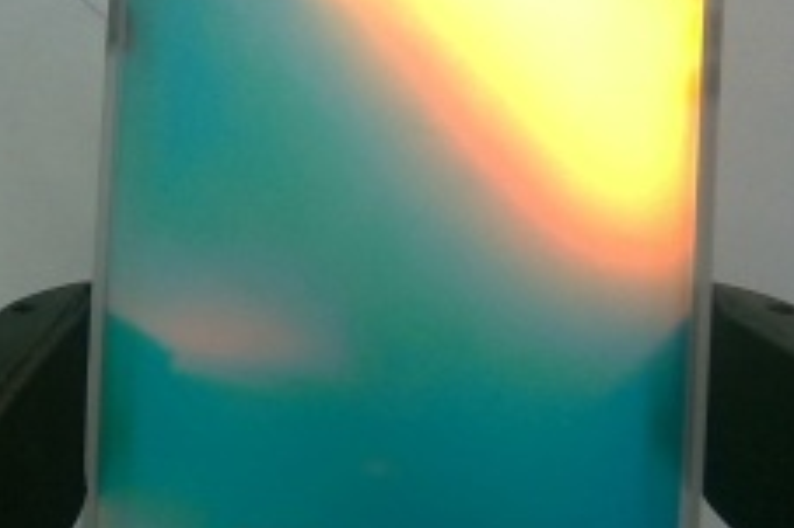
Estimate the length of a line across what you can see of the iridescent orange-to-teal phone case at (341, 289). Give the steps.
True size ≈ 6.3 cm
Edge pixels: (99, 286), (697, 294)
Size in pixels = √((697 − 99)² + (294 − 286)²) = 598 px
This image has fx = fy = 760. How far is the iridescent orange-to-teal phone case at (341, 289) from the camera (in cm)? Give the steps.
Distance from the camera = focal length × true size / size in pixels = 760 × 6.3 / 598 = 8.0 cm
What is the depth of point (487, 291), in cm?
7.8
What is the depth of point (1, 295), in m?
0.21
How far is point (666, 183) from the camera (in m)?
0.08
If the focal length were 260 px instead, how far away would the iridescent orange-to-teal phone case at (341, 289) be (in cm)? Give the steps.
Distance from the camera = focal length × true size / size in pixels = 260 × 6.3 / 598 = 2.7 cm
